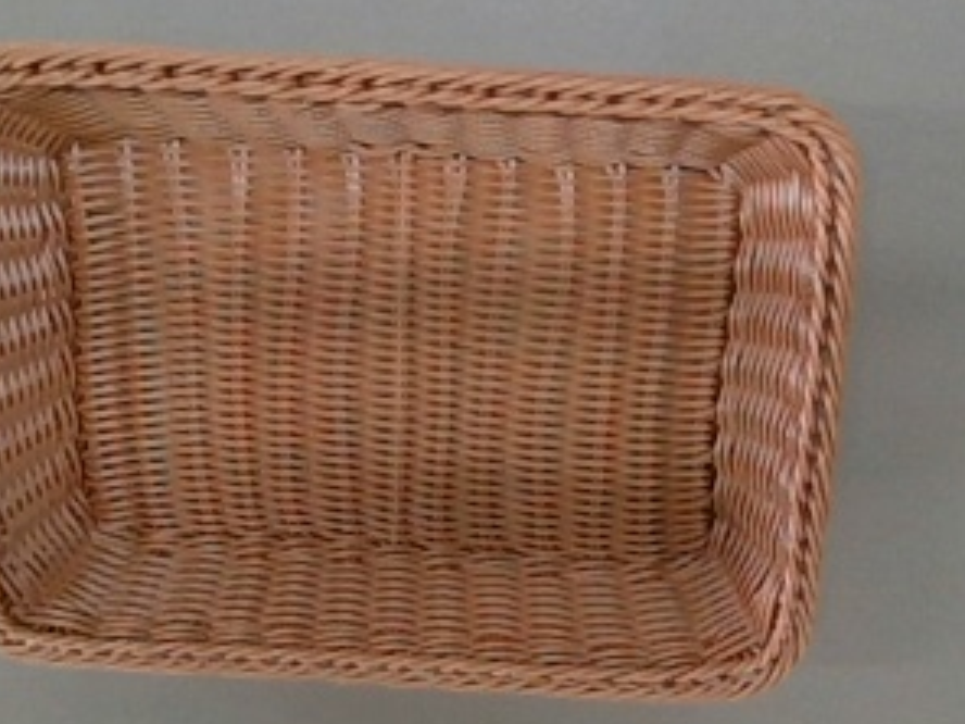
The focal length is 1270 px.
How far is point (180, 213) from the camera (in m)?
0.511
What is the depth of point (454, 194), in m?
0.508
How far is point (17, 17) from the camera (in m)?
0.498
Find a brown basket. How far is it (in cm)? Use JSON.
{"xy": [370, 79], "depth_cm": 44.5}
